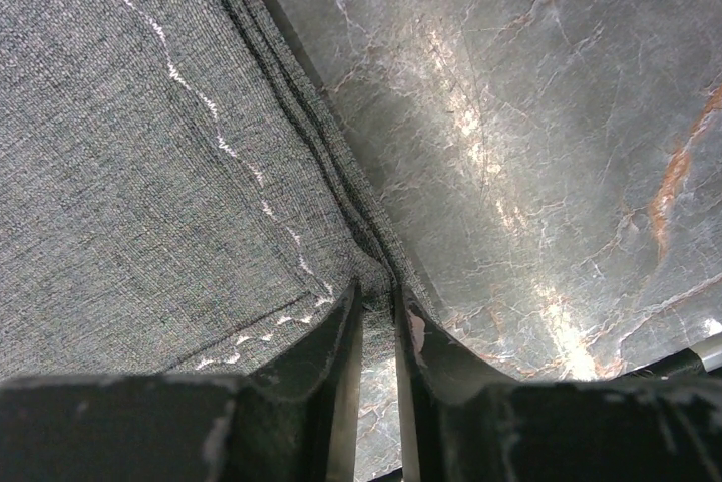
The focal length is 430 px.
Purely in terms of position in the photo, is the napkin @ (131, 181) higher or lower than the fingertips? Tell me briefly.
In the photo, the napkin @ (131, 181) appears higher than the fingertips.

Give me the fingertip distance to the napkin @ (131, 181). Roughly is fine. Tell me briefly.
9 centimeters away.

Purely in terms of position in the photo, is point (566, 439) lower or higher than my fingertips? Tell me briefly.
Point (566, 439) is lower in the photo.

